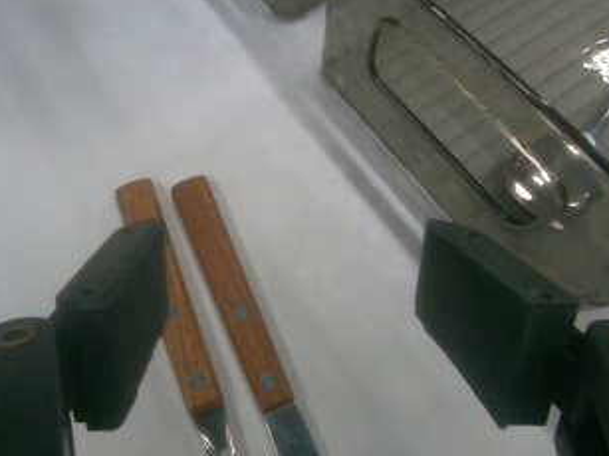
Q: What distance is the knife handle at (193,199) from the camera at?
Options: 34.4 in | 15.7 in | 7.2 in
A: 7.2 in
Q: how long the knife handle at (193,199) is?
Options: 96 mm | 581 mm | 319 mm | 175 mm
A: 96 mm
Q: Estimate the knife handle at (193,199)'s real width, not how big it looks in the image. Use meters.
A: 0.015 m.
